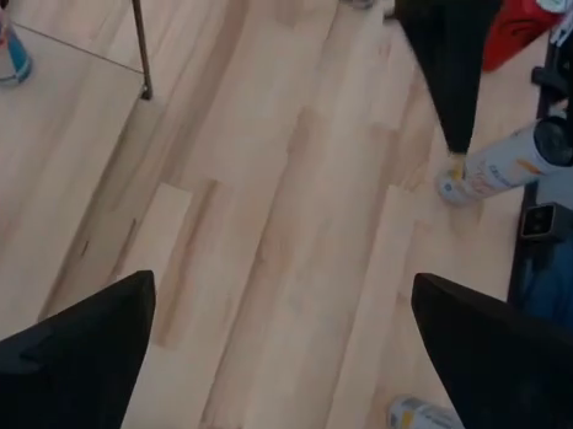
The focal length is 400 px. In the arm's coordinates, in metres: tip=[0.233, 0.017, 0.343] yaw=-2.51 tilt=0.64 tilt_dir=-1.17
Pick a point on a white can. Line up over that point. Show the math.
White can: pixel (422, 423)
Going straight down, the gripper lands at: (214, 326)
Gap right in the image ≈ 0.207 m
Gap up in the image ≈ -0.098 m
Image right, in the arm's axes = (cos(yaw), sin(yaw)) = (cos(-2.51), sin(-2.51)) = (-0.807, -0.590)
Image up, in the arm's axes = (-sin(yaw), cos(yaw)) = (0.590, -0.807)
Move = gap right · image right + gap up · image up = 0.207 · (-0.807, -0.590) + (-0.098) · (0.590, -0.807) = (-0.225, -0.043) m
Target = tip + move = (0.233, 0.017) + (-0.225, -0.043) = (0.008, -0.026) m
Length of the move = √((-0.225)² + (-0.043)²) = 0.229 m
Lined up to begin with (within 0.02 m)? 0.229 ≥ 0.02, so no
